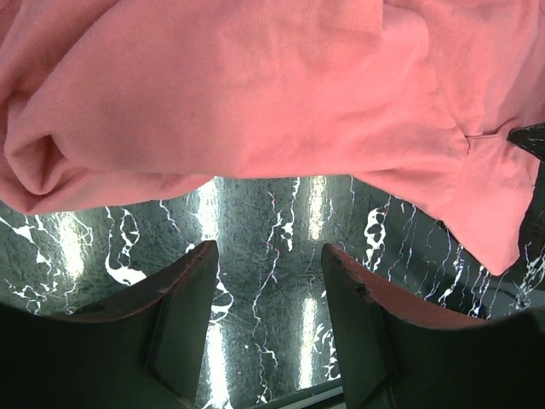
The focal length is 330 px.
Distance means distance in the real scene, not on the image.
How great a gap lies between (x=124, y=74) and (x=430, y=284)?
0.37m

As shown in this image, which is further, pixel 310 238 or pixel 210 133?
pixel 310 238

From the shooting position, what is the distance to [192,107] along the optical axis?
0.19 meters

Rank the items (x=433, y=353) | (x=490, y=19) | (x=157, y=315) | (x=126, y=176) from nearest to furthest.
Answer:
(x=433, y=353)
(x=157, y=315)
(x=126, y=176)
(x=490, y=19)

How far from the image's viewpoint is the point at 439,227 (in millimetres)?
352

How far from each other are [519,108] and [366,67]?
8.04 inches

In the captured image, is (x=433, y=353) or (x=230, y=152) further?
(x=230, y=152)

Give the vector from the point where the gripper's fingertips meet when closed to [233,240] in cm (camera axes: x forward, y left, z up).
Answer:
(11.2, 2.9, -0.7)

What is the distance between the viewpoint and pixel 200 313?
116 mm

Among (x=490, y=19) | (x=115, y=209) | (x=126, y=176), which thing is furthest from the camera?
(x=490, y=19)

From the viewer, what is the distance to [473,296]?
423mm

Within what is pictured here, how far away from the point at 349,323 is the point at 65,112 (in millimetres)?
164

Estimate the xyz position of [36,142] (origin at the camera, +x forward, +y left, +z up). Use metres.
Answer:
(0.169, 0.122, 0.033)

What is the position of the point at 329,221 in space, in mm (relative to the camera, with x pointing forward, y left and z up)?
(291, -48, -13)

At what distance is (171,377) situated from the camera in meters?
0.09

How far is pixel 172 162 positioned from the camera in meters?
0.20

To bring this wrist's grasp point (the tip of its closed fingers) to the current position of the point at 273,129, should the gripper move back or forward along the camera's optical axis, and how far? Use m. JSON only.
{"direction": "forward", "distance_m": 0.069}

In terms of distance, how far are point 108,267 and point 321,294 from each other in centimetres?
18.8

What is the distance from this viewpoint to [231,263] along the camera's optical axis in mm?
267

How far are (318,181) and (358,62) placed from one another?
3.67 inches

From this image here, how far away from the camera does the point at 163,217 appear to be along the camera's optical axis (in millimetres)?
234

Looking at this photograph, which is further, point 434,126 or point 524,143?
point 524,143

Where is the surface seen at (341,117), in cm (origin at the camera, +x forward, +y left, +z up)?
(24.4, -5.0, 6.6)

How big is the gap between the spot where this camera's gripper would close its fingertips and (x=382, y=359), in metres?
0.08

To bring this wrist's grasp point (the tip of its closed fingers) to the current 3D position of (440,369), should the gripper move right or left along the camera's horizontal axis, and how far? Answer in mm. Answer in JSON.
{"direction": "right", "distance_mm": 29}

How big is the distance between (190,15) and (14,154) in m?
0.11

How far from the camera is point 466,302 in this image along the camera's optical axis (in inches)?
16.58
